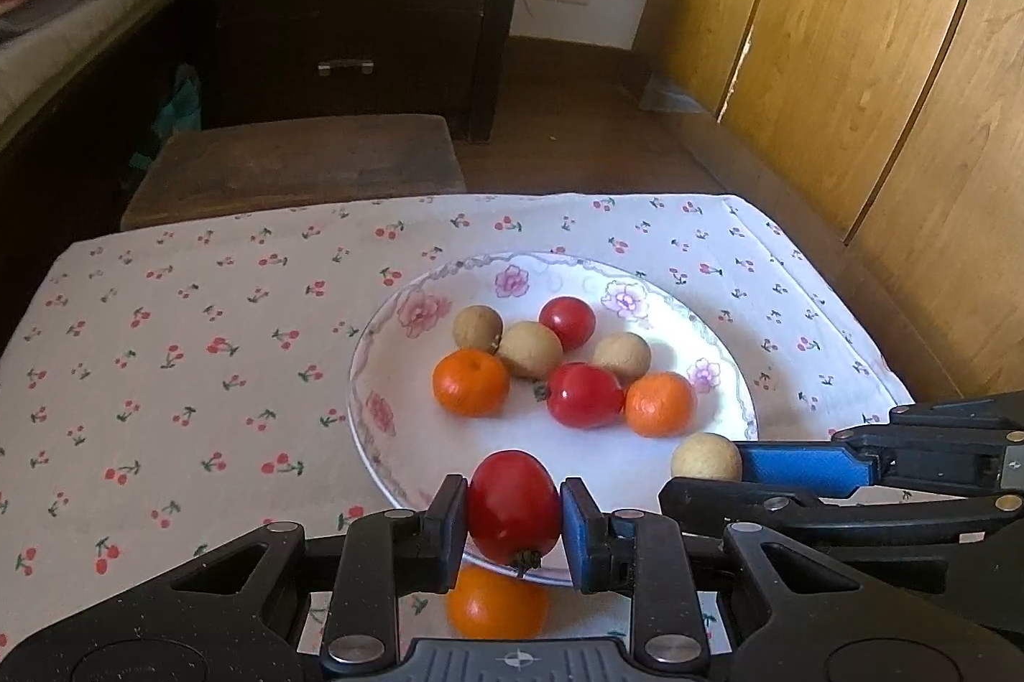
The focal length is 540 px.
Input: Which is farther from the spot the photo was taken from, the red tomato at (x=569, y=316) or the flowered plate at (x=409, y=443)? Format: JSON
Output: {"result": "red tomato"}
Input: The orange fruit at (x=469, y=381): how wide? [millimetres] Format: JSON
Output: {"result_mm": 34}
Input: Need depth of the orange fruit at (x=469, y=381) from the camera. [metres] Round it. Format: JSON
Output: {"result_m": 0.23}
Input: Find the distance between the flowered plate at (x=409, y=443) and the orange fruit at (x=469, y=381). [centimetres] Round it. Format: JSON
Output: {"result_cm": 4}
